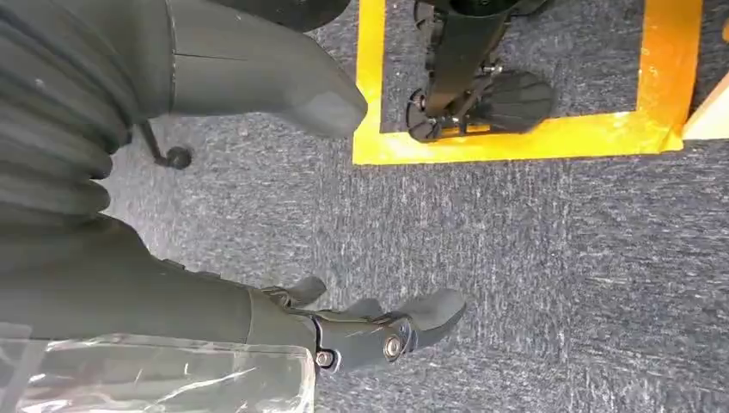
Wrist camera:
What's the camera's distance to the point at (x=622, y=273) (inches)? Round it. 21 inches.
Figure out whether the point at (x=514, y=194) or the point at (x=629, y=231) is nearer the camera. The point at (x=629, y=231).
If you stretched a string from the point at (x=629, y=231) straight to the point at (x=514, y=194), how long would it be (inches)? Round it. 6 inches.
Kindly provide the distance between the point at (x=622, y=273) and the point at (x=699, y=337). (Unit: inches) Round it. 4 inches.
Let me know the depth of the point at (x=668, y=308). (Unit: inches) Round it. 20 inches.
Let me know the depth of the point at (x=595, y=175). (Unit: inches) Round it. 21 inches.
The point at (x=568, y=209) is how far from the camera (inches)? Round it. 22 inches.
